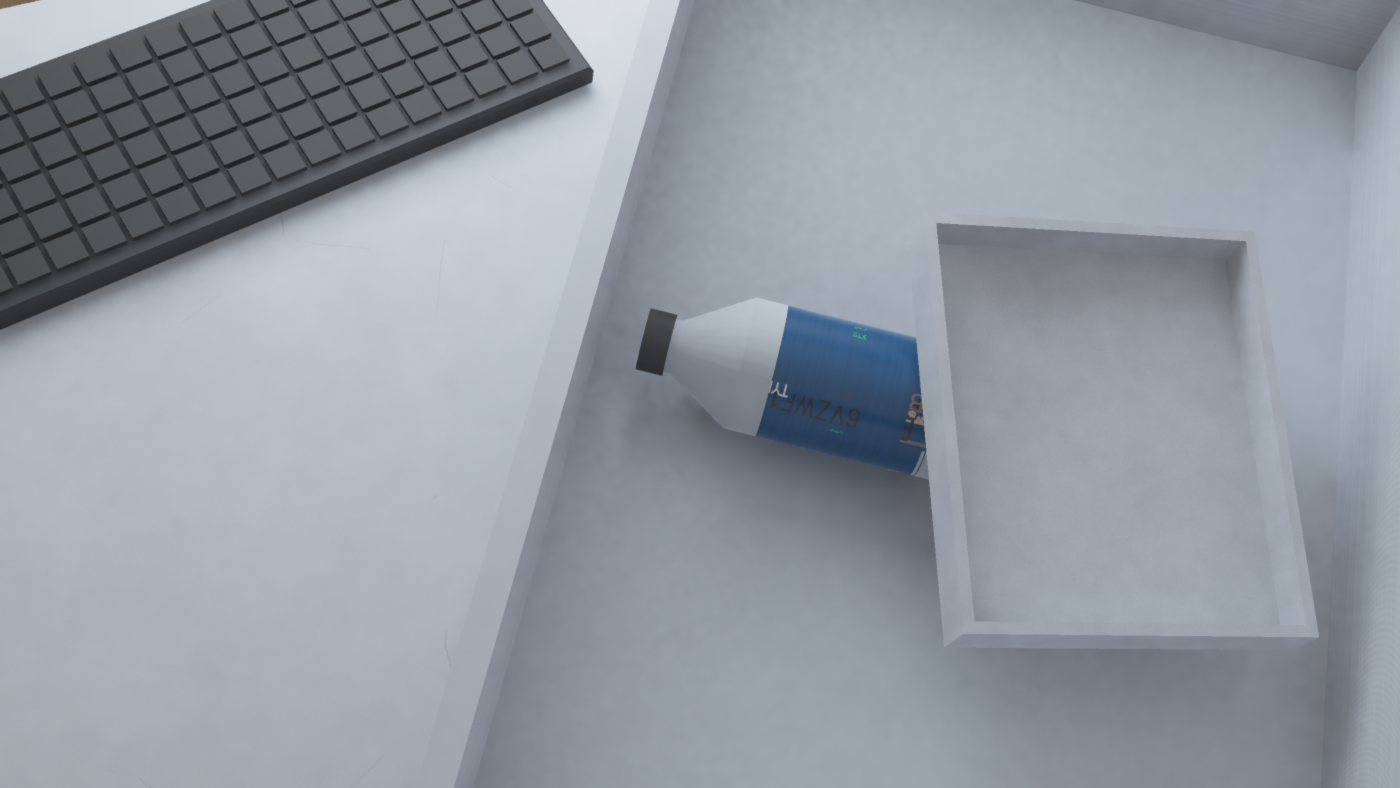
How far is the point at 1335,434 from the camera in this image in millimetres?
995

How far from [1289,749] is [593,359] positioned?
37.4 centimetres

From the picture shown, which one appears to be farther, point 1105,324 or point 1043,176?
point 1043,176

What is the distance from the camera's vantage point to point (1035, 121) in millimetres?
1070

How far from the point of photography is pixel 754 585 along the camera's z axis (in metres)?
0.91

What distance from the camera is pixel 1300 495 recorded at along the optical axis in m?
0.97

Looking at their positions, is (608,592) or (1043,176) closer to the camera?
(608,592)

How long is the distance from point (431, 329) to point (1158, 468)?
35.3 centimetres

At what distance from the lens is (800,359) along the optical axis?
90.2cm

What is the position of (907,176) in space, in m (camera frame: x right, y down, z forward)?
(0.110, -0.115, 1.041)

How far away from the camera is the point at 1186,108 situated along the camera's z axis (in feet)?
3.57

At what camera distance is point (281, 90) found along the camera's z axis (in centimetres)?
99.9

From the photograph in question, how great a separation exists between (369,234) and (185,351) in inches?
4.31

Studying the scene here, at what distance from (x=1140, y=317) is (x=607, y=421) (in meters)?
0.26

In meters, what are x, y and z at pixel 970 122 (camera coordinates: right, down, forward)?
(0.146, -0.147, 1.064)

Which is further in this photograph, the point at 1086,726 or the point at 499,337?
the point at 499,337

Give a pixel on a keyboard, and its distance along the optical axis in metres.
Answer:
(244,123), 0.987 metres

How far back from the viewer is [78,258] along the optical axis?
3.071 feet
